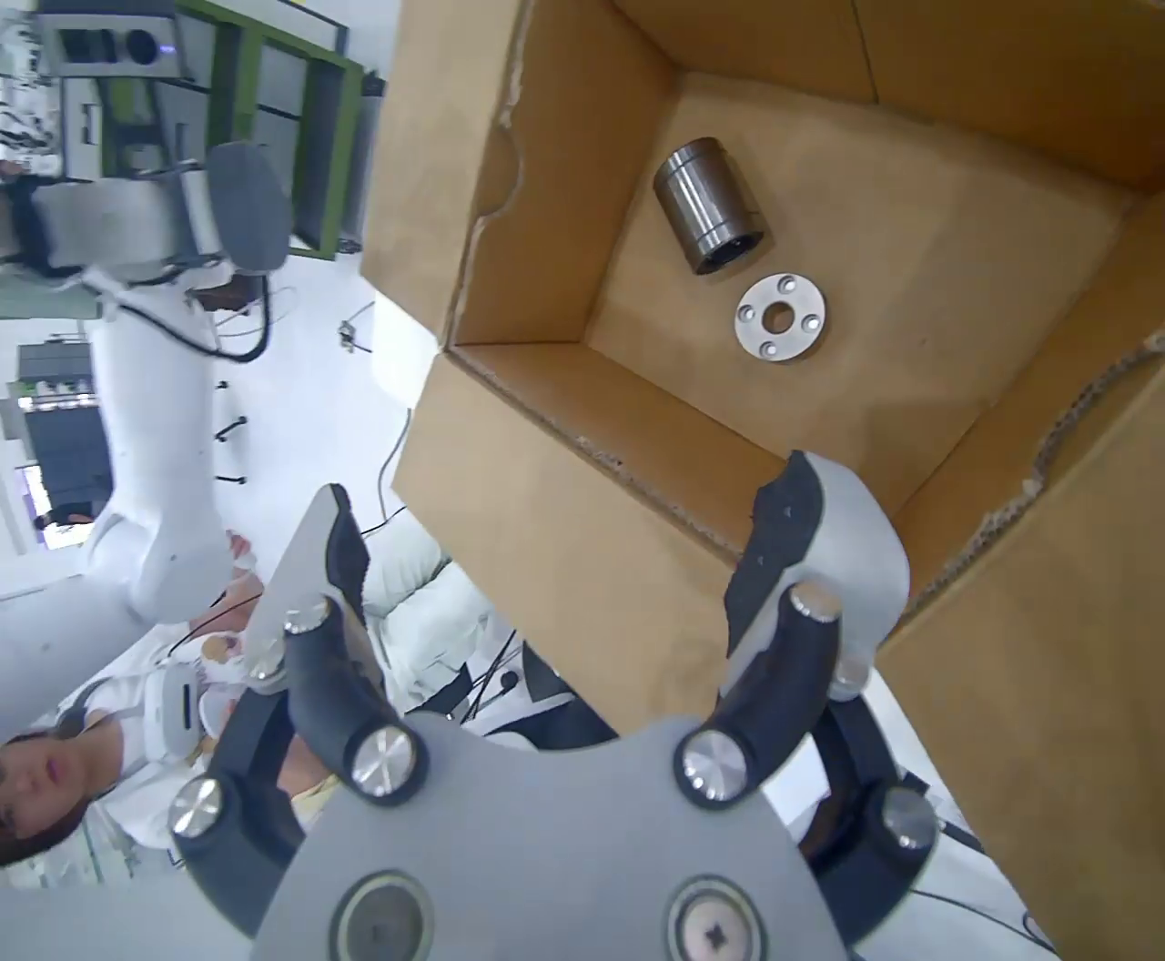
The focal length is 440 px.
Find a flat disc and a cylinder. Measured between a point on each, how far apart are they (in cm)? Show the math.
Flat disc: pixel (781, 317), depth ≈ 29.6 cm
Cylinder: pixel (711, 217), depth ≈ 27.2 cm
Difference in the image plane ≈ 8.0 cm
Depth difference = 29.6 - 27.2 = 2.4 cm
Straight-line distance = sqrt(difference in the image plane^2 + depth difference^2) = sqrt(8.0^2 + 2.4^2) = 8.4 cm
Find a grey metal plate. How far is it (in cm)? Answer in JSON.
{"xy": [564, 819], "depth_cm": 5.1}
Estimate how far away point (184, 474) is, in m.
0.377
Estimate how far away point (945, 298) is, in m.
0.237
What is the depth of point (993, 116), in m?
0.182
